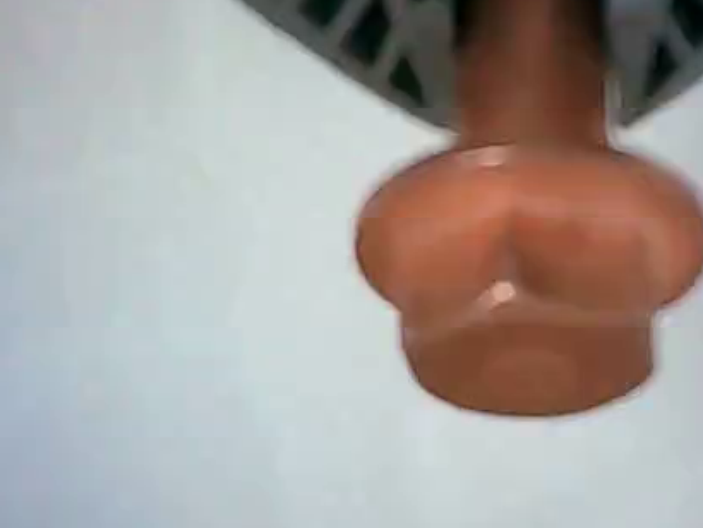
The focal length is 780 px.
**How far does the camera sit from the spot at (x=136, y=388)?**
203 millimeters.

**Estimate the distance from the camera to the spot at (x=129, y=468).**
206 millimeters.

**Can you tell if the spot at (x=309, y=235) is more than 100 millimeters away from the camera? True or false?**
True.

**What's the distance to the spot at (x=168, y=467) from the camera position?**
205 millimeters.

